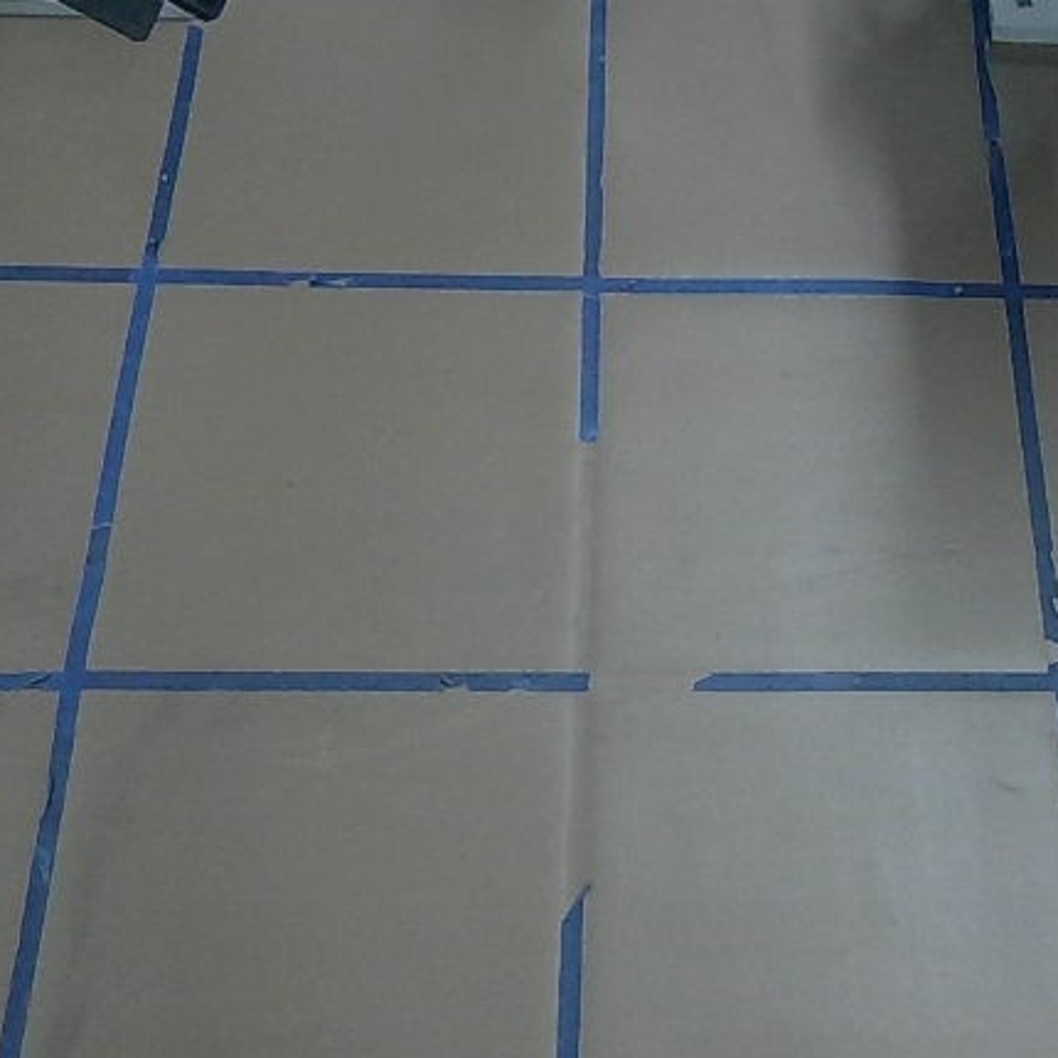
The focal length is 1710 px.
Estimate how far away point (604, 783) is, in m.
0.827
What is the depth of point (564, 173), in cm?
100.5
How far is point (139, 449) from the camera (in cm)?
90.7
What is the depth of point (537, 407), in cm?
93.3
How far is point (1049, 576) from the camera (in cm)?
89.7
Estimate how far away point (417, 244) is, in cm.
98.1
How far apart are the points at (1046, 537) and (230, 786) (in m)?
0.432
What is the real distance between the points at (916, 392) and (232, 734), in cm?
40.0
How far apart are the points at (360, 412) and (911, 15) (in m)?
0.433
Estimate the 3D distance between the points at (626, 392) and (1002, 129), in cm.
29.4
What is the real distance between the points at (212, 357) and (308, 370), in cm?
5.3
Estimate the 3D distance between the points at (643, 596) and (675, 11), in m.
0.404
